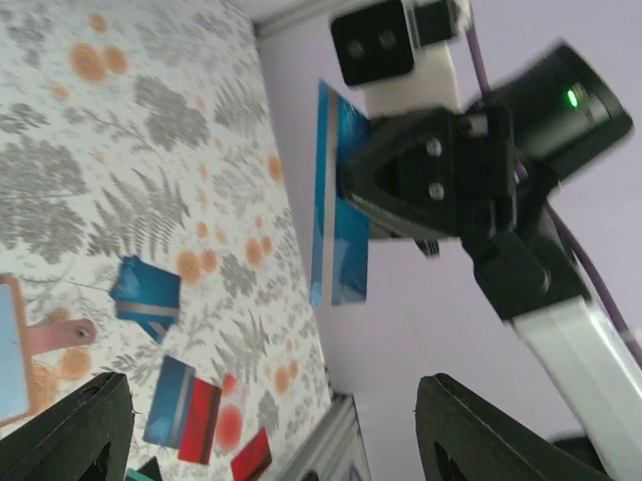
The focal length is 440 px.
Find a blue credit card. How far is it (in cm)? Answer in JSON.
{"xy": [176, 383], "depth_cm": 46.4}
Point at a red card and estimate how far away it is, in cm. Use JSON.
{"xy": [252, 460], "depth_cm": 55.5}
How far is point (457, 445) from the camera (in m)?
0.07
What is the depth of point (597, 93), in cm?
24.0
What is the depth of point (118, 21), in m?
0.47
